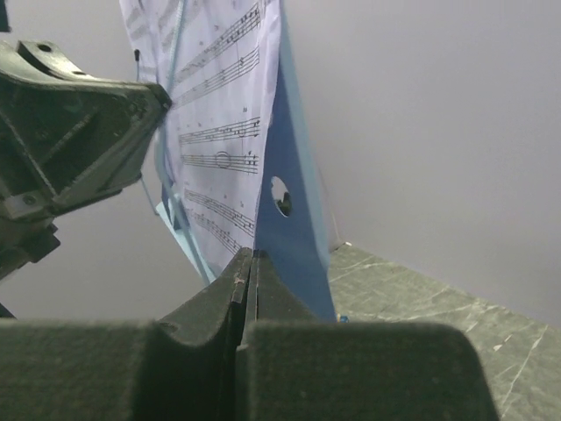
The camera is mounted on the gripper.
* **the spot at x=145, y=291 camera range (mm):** 881
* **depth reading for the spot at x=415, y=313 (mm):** 789
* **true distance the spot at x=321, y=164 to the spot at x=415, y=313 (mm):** 460
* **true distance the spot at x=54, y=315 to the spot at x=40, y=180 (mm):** 731
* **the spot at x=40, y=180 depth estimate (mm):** 198
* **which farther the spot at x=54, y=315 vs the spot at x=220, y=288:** spot at x=54, y=315
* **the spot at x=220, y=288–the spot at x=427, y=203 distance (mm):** 754
